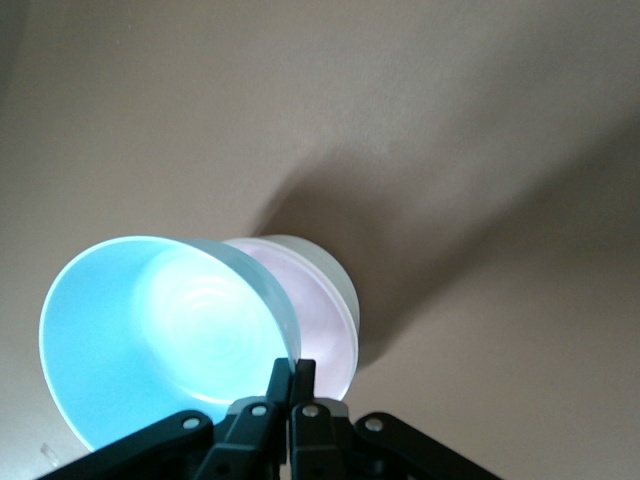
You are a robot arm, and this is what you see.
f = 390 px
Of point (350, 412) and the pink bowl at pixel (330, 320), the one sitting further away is point (350, 412).
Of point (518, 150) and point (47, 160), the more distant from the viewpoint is point (47, 160).
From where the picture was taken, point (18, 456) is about 481 millimetres away.
